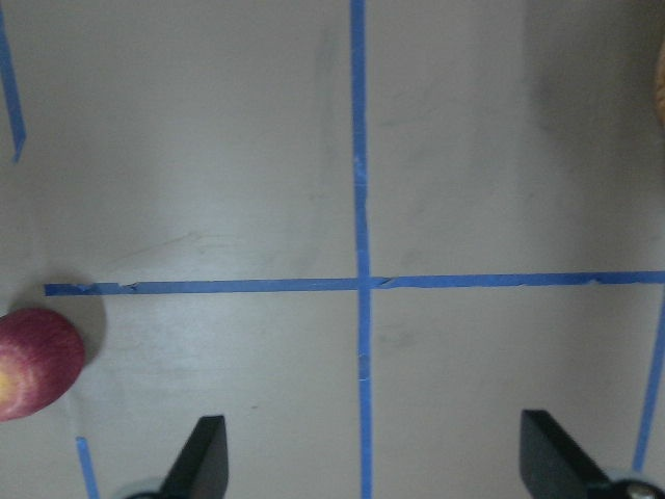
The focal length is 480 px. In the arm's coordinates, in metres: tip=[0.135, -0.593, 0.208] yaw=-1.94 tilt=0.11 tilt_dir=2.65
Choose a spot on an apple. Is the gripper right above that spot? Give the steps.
Apple: pixel (43, 352)
Going straight down, the gripper lands at: (354, 265)
Offset right in the picture ≈ -0.221 m
Offset up in the picture ≈ -0.047 m
Picture right, in the arm's axes = (cos(yaw), sin(yaw)) = (cos(-1.94), sin(-1.94)) = (-0.361, -0.933)
Picture up, in the arm's axes = (-sin(yaw), cos(yaw)) = (0.933, -0.361)
Move = offset right · picture right + offset up · picture up = -0.221 · (-0.361, -0.933) + (-0.047) · (0.933, -0.361) = (0.036, 0.223) m
Goal = tip + move = (0.135, -0.593) + (0.036, 0.223) = (0.171, -0.370) m
Distance to move = √(0.036² + 0.223²) = 0.226 m
Lined up (within 0.02 m)? 0.226 ≥ 0.02, so no
